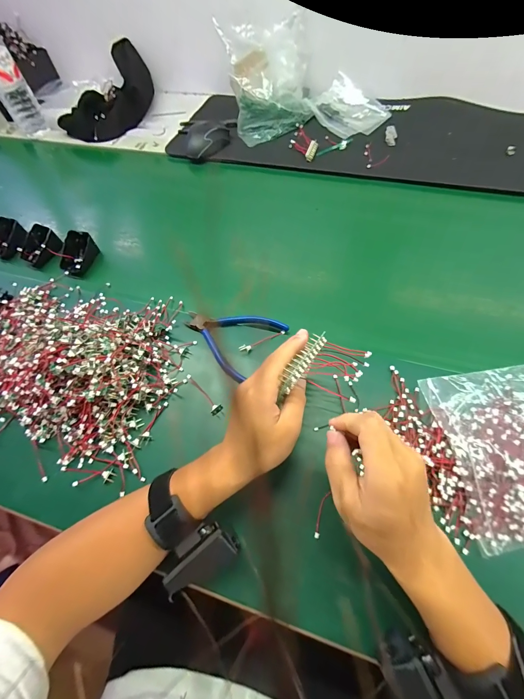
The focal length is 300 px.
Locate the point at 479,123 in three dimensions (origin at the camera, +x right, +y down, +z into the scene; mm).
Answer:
(486, -504, 671)

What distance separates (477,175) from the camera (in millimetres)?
567

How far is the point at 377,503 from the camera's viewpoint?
0.700 ft

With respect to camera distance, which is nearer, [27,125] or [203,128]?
[203,128]

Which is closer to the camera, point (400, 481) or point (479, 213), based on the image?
point (400, 481)

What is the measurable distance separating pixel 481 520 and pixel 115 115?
1048 millimetres

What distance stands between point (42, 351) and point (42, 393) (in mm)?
49

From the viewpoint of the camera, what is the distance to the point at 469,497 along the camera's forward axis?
298mm

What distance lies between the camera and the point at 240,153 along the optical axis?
658 mm

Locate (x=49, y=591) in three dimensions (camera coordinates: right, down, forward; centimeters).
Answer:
(-18.5, 21.1, 26.3)

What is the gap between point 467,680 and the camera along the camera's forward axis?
0.21m

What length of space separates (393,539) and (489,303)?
0.53 m

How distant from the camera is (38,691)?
0.23 meters

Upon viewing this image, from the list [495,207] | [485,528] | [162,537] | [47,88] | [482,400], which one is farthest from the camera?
[47,88]

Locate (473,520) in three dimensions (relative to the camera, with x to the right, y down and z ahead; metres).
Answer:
(0.209, 0.169, 0.297)

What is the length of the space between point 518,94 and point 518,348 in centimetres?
61.1

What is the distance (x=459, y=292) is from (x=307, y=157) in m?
0.41

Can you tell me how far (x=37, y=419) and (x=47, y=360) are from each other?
0.09 metres

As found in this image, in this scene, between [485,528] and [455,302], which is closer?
[485,528]

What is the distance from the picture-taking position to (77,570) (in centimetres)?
27.5

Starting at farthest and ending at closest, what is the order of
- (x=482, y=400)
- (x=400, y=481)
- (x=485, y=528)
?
(x=482, y=400), (x=485, y=528), (x=400, y=481)

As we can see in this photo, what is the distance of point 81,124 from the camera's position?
2.410 feet

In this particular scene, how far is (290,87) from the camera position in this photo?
27.15 inches
